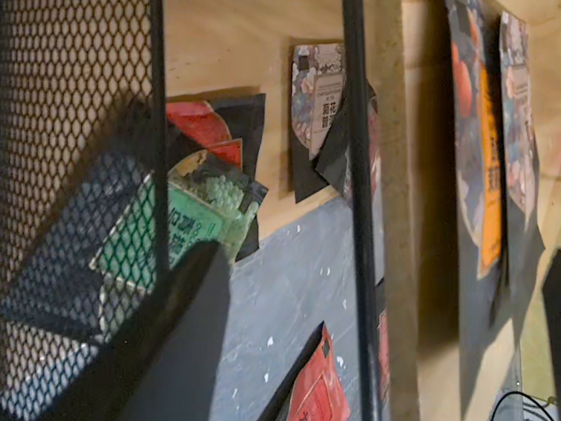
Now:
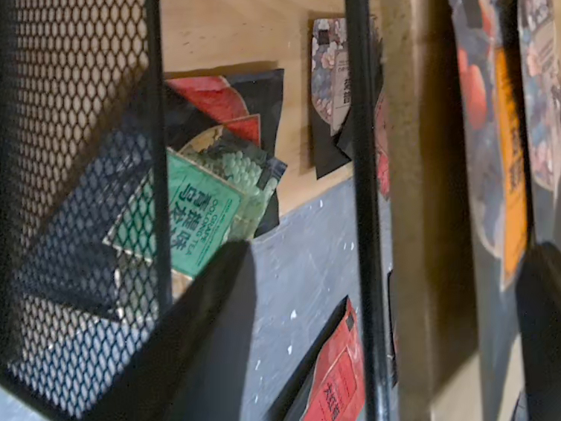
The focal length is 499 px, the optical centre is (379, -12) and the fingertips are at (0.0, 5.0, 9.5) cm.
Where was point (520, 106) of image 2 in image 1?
[499, 122]
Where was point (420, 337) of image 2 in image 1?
[409, 332]
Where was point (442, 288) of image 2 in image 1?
[426, 282]
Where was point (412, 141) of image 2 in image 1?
[403, 156]
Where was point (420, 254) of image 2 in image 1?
[410, 257]
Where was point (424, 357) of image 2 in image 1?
[412, 349]
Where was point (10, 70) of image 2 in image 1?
[2, 96]
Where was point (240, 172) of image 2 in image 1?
[223, 196]
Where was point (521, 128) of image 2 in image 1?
[499, 141]
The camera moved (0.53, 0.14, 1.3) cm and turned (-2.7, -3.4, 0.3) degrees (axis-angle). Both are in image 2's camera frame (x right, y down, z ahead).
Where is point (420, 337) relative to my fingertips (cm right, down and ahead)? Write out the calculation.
Match in image 1: (409, 332)
Lens distortion: small
Without the rotation = (409, 332) rotated by (2.7, 3.4, -0.3) degrees = (439, 300)
Disparity in y = 300 − 337 = -37 px
Pixels from centre = 300 − (-12) = 312 px
Depth = (focal length × move down − pixels from centre × move ahead) ÷ disparity = (499 × 0.14 − 312 × 1.3) ÷ (-37) = (69.86 − 405.6) ÷ (-37) = -335.74 ÷ (-37) = 9.1 cm
Right of the camera ≈ 0.8 cm
Down from the camera ≈ 6.0 cm
From the fingertips = (right, down, depth) − fingertips = (0.8, 6.0, 9.1) − (0.0, 5.0, 9.5) = (0.8, 1.0, -0.4) cm
Between the fingers? yes
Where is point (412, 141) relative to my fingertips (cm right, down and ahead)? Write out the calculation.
Match in image 1: (403, 156)
Lens distortion: small
Without the rotation = (403, 156) rotated by (2.7, 3.4, -0.3) degrees = (433, 131)
Disparity in x = 433 − 412 = 21 px
Pixels from centre = 433 − 379 = 54 px
Depth = (focal length × move right − pixels from centre × move ahead) ÷ disparity = (499 × 0.53 − 54 × 1.3) ÷ 21 = (264.47 − 70.2) ÷ 21 = 194.27 ÷ 21 = 9.3 cm
Right of the camera = (x − centre x) × depth ÷ focal length = (412 − 379) × 9.3 ÷ 499 = 0.6 cm
Down from the camera = (y − centre y) × depth ÷ focal length = (141 − (-12)) × 9.3 ÷ 499 = 2.9 cm
From the fingertips = (right, down, depth) − fingertips = (0.6, 2.9, 9.3) − (0.0, 5.0, 9.5) = (0.6, -2.1, -0.2) cm
Between the fingers? no
